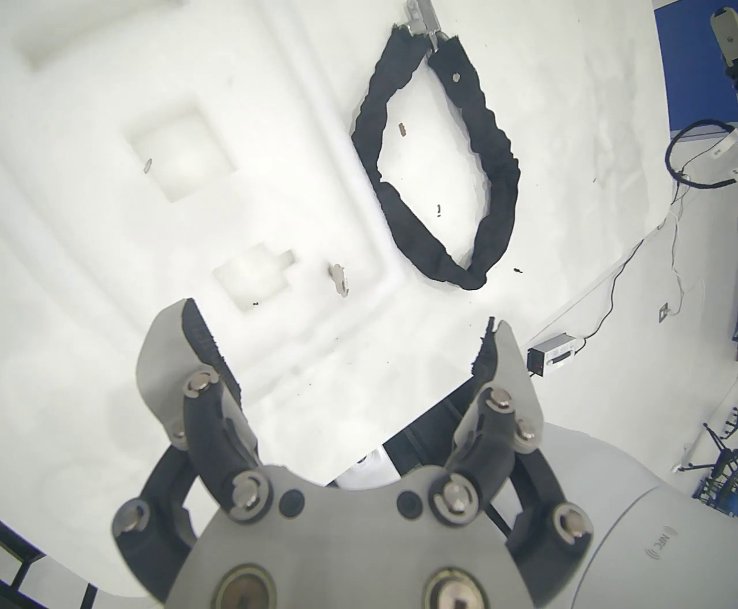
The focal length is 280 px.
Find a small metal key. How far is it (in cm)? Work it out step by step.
Position in the image: (339, 278)
Edges: (333, 264), (344, 297)
Apparent size = √((344 − 333)² + (297 − 264)²) = 35 px
True size ≈ 3.1 cm
Distance = focal length × true size / apparent size = 280 × 3.1 / 35 = 24.8 cm
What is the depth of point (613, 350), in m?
1.74
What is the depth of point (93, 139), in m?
0.17
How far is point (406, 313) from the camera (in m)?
0.29
